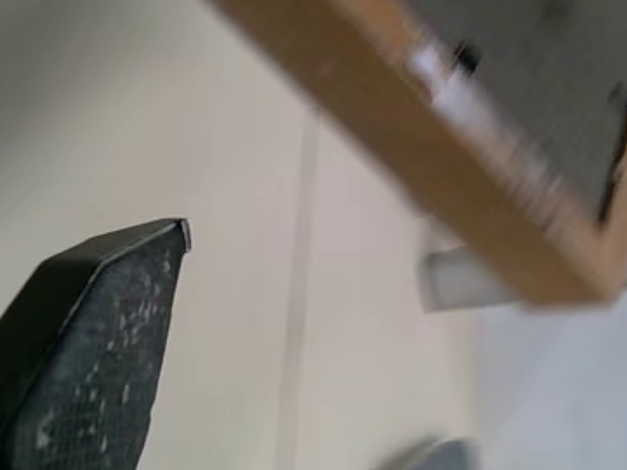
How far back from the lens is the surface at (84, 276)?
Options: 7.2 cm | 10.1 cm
7.2 cm

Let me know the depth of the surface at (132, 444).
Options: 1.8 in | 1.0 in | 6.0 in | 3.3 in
3.3 in

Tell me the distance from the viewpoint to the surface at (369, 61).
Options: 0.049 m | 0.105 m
0.105 m

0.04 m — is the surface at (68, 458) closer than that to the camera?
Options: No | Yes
No

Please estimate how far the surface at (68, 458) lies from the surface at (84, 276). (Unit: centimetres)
1.7 cm

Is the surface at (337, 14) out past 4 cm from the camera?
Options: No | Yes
Yes

